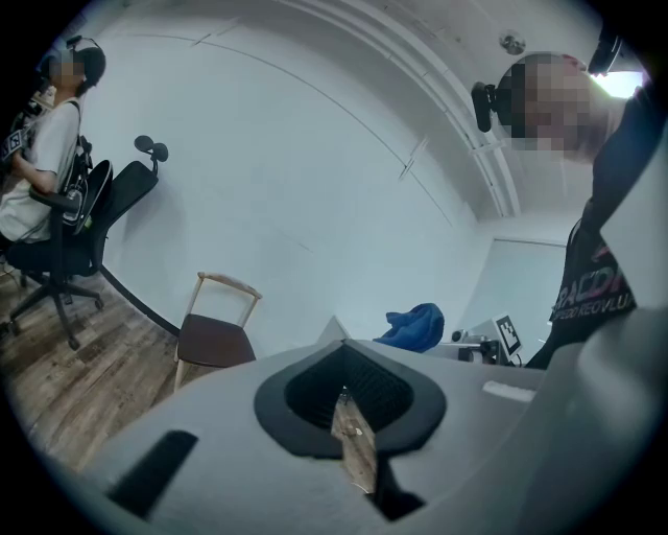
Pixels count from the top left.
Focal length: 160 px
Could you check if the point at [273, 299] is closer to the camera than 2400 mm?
yes

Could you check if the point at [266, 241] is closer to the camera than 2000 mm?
yes

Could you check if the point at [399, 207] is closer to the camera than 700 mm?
no

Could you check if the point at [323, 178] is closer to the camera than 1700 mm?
yes

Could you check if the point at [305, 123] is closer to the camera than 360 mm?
no

